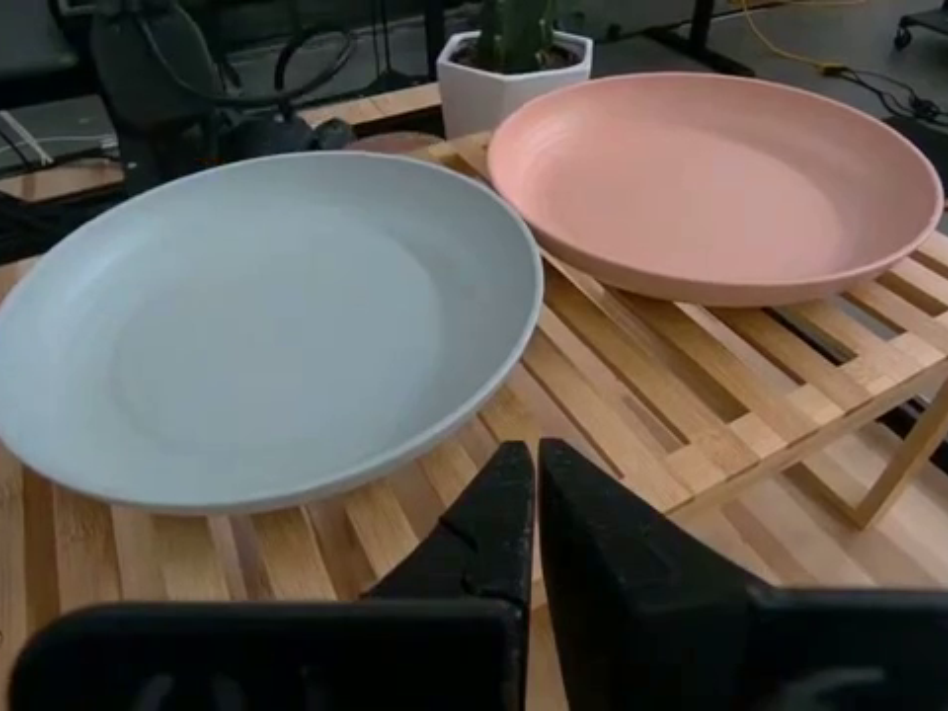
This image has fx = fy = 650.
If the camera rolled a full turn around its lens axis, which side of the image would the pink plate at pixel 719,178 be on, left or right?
right
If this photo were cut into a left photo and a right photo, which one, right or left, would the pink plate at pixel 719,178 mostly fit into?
right
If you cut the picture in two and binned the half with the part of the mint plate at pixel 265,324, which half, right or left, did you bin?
left
